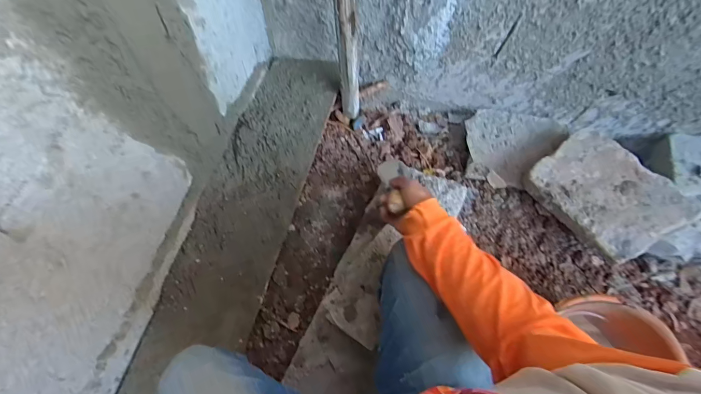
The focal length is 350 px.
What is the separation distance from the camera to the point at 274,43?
1.09 meters

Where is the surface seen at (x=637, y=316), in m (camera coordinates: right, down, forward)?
(0.566, 0.236, 0.713)

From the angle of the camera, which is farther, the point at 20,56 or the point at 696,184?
the point at 696,184

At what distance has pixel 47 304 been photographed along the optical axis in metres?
0.56

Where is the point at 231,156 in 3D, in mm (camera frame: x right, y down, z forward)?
(-338, -113, 980)

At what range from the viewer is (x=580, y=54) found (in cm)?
81.6

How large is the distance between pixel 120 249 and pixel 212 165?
0.33 metres

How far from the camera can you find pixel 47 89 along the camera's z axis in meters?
0.46

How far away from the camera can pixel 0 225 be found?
0.45 metres

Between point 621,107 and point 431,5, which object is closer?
point 431,5

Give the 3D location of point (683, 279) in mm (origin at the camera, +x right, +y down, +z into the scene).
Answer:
(866, 216, 946)

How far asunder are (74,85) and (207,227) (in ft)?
1.57

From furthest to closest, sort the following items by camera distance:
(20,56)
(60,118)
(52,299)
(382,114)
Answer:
(382,114), (52,299), (60,118), (20,56)

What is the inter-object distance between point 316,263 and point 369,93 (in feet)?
1.77

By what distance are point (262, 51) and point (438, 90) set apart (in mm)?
554

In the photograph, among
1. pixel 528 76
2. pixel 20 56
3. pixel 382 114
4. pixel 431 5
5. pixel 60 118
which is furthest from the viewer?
pixel 382 114

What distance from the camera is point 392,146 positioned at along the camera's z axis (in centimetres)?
109.0

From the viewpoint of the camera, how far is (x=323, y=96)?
102.3 centimetres

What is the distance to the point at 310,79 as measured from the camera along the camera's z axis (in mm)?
1066

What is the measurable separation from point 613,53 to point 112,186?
106.3 cm

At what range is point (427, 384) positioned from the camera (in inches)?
19.96

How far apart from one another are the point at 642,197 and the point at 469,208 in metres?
0.37
